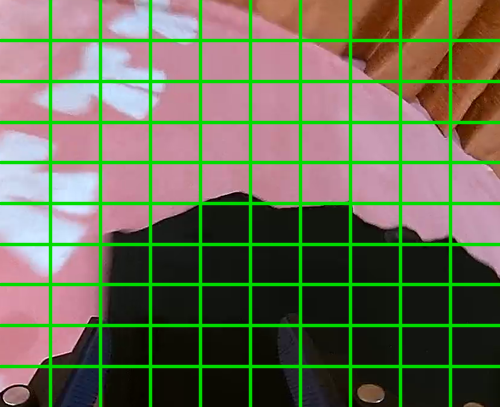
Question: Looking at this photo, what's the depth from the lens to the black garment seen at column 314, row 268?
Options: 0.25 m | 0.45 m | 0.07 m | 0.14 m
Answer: 0.25 m

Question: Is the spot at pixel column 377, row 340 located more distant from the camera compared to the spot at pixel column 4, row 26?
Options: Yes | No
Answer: No

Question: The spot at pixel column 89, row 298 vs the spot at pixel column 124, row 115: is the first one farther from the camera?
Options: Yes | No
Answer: No

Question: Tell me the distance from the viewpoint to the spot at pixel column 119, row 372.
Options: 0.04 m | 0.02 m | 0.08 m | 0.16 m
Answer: 0.16 m

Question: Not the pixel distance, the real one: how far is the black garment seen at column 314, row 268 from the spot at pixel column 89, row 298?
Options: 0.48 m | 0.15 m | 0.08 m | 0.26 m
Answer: 0.15 m

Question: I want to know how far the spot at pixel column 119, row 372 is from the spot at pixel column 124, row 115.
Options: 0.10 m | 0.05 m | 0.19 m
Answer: 0.19 m

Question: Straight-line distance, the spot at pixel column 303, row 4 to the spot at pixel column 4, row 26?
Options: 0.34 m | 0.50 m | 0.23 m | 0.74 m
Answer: 0.34 m

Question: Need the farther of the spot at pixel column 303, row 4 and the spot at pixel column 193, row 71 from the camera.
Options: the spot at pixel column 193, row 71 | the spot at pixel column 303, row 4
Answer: the spot at pixel column 303, row 4

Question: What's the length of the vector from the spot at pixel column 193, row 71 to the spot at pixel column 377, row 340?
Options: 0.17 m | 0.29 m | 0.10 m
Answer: 0.29 m

